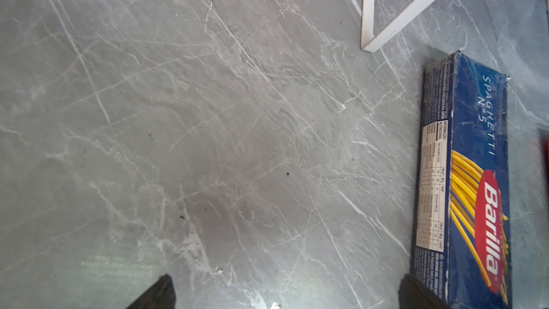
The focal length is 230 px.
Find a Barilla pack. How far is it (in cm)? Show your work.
Pixel: (460, 257)
Edge pixels: (418, 204), (508, 202)
Apparent size = sqrt((508 - 418)^2 + (204 - 202)^2) = 90 px
Physical size ≈ 7.2 cm
Depth = focal length * physical size / apparent size = 230 * 7.2 / 90 = 18.4 cm
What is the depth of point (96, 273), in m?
0.135
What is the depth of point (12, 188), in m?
0.129
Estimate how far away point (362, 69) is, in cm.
20.9
